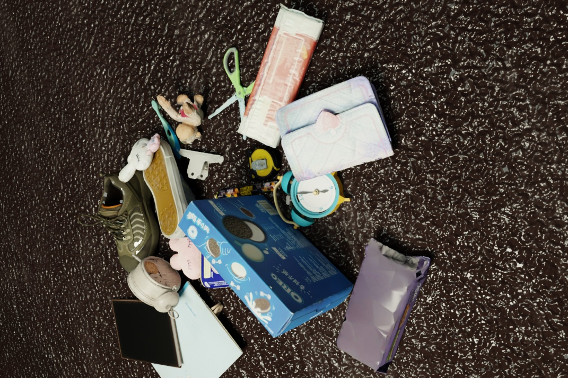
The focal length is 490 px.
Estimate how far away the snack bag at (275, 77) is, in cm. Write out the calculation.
Edge pixels: (302, 12), (256, 140)
Actual size ~ 23.2 cm
Size in the image = sqrt((302 - 256)**2 + (140 - 12)**2) = 136 px
Distance = focal length * actual size / size in the image = 490 * 23.2 / 136 = 83.6 cm
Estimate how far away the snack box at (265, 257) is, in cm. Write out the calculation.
Edge pixels: (196, 200), (303, 323)
Actual size ~ 26.1 cm
Size in the image = sqrt((303 - 196)**2 + (323 - 200)**2) = 163 px
Distance = focal length * actual size / size in the image = 490 * 26.1 / 163 = 78.5 cm
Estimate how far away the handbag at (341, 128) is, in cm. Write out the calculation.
Edge pixels: (281, 144), (382, 113)
Actual size ~ 16.5 cm
Size in the image = sqrt((382 - 281)**2 + (144 - 113)**2) = 106 px
Distance = focal length * actual size / size in the image = 490 * 16.5 / 106 = 76.3 cm
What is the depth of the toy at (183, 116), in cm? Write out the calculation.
Edge pixels: (183, 94), (183, 143)
Actual size ~ 9.6 cm
Size in the image = 143 - 94 = 49 px
Distance = focal length * actual size / size in the image = 490 * 9.6 / 49 = 96.0 cm
